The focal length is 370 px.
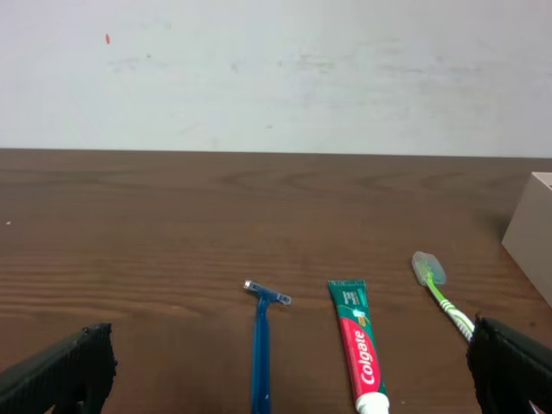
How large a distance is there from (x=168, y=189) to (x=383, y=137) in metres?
0.353

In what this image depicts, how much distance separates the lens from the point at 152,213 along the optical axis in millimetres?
457

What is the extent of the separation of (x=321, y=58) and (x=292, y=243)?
29.5cm

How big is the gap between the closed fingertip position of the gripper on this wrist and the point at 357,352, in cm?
20.2

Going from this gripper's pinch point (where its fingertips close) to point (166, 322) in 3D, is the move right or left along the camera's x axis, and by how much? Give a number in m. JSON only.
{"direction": "left", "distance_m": 0.092}

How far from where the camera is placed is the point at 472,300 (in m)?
0.345

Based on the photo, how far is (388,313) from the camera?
0.328m

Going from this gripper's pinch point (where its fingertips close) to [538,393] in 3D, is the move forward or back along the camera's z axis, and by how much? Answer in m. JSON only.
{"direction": "back", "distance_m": 0.026}

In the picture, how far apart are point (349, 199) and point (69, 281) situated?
0.337 m

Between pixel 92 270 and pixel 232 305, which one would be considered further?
pixel 92 270

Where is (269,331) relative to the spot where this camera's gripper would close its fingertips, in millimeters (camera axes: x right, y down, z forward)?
(-6, 69, 213)

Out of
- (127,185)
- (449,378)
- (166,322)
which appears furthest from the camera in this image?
(127,185)

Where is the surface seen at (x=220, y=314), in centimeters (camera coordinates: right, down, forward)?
(-4.8, 9.3, 32.3)

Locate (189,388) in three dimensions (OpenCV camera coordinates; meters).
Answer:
(-0.061, 0.128, 0.263)

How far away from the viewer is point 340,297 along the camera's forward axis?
33.0 cm

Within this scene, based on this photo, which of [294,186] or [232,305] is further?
[294,186]

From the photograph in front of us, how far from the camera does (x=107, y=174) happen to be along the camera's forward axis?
53.9 cm

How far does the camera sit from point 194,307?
32.8 centimetres

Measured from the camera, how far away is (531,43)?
54.3cm

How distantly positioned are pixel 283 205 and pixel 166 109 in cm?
25.3

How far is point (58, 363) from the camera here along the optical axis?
0.074 m

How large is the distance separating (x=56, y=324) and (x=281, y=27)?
45.1cm

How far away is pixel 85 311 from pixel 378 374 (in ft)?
0.802

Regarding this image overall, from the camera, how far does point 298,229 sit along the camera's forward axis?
438 millimetres

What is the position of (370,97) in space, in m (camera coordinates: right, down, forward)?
(0.148, -0.171, 0.580)

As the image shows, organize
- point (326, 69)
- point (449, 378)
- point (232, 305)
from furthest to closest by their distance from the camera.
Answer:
point (326, 69) > point (232, 305) > point (449, 378)
